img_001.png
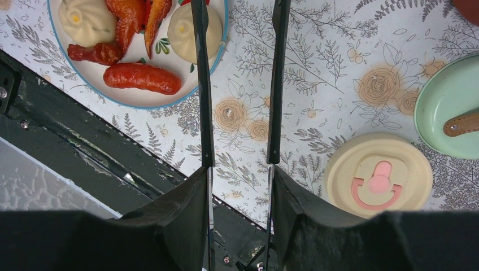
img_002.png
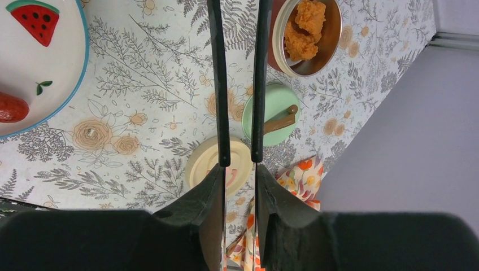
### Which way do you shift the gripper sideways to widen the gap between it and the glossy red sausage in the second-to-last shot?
right

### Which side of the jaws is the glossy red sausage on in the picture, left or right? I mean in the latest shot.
left

